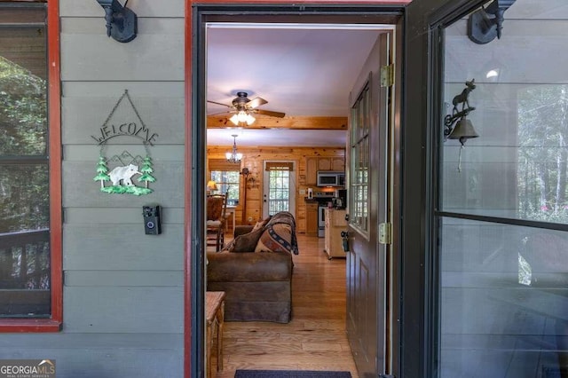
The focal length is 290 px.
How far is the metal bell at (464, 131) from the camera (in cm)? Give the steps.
Endpoints: (447, 138), (473, 124)
Physical span: about 10.9 cm
Span in the image = sqrt((473 - 447)^2 + (138 - 124)^2) = 30 px
Distance from the camera = focal length * physical span / span in the image = 290 * 10.9 / 30 = 105.4 cm
